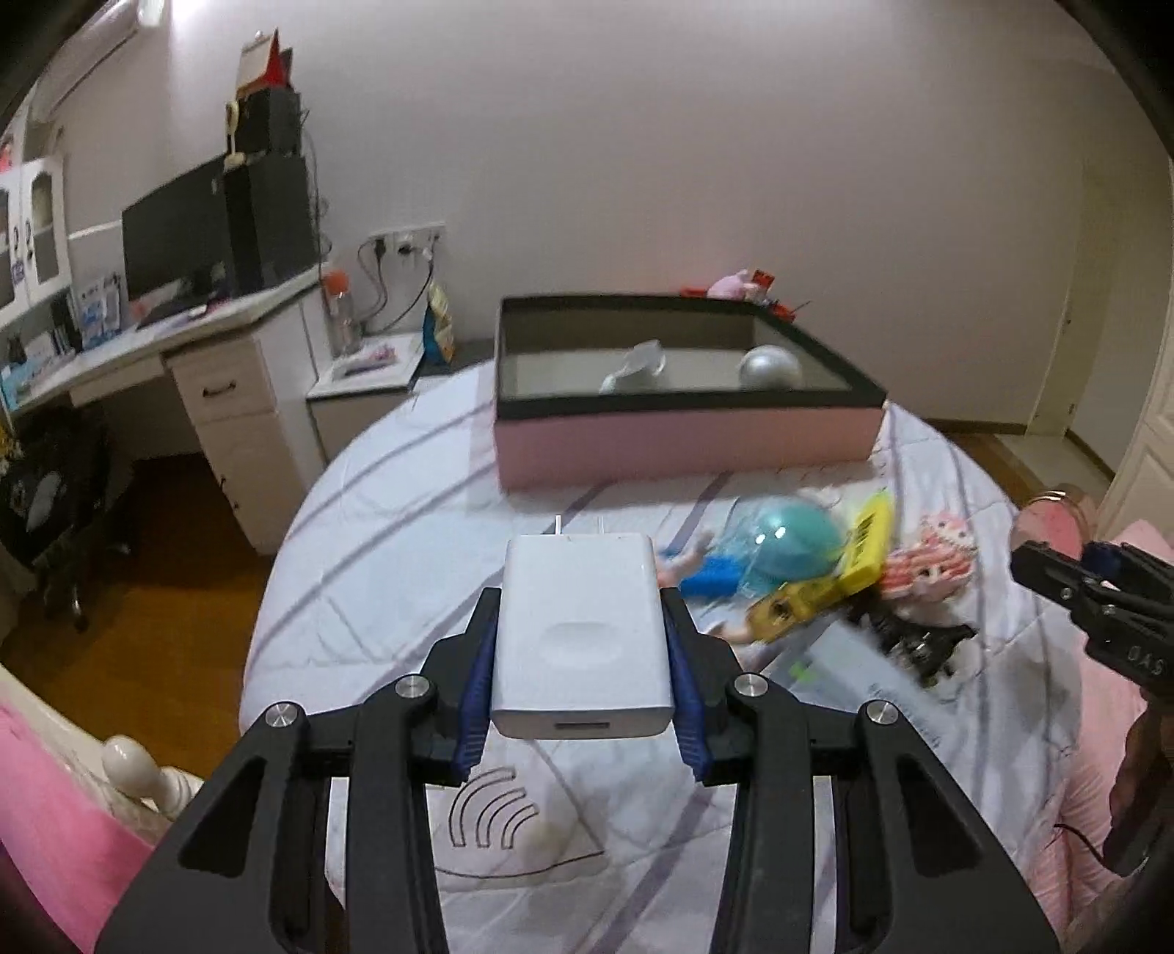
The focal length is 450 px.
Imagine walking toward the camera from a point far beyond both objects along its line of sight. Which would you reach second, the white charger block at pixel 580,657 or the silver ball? the white charger block
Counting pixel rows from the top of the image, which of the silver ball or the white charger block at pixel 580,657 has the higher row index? the white charger block
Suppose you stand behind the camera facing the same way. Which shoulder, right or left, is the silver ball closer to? right
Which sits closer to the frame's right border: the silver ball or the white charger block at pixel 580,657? the silver ball
